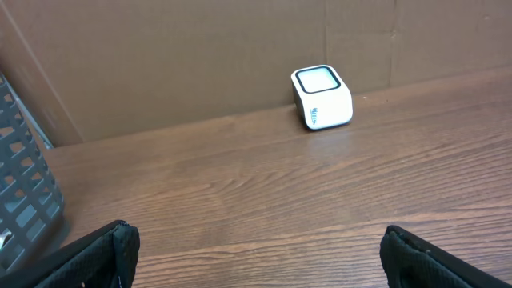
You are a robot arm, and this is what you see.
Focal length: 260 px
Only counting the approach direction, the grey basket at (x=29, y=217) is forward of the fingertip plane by 0.156 m.
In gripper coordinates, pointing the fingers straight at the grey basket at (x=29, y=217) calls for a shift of 0.260 m left and 0.132 m down.
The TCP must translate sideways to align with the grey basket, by 0.260 m left.
